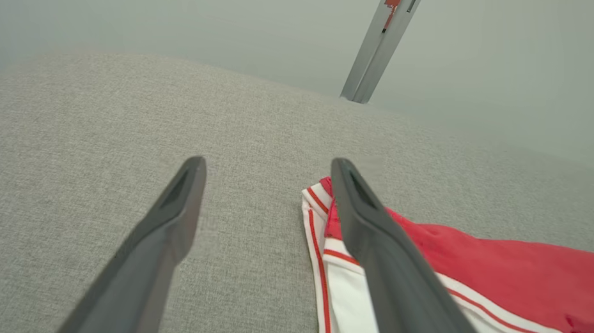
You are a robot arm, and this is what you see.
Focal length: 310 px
what depth is the surface at (492, 284) at
24.4 cm.
Say which is nearer to the lens: the surface at (362, 25) or the surface at (225, 259).
The surface at (225, 259).
closer one? the surface at (130, 41) / the surface at (210, 332)
The surface at (210, 332).
The surface at (513, 287) — depth?
24.6 cm.
